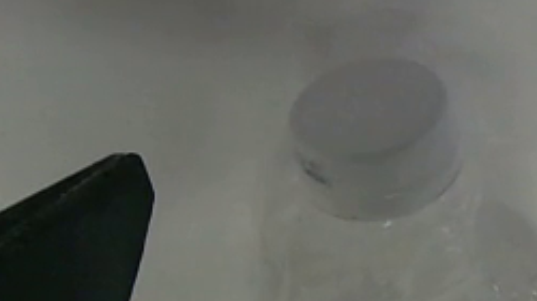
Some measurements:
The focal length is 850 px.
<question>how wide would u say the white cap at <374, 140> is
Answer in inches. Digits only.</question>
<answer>2.0</answer>
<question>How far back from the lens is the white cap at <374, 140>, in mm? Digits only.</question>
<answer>256</answer>
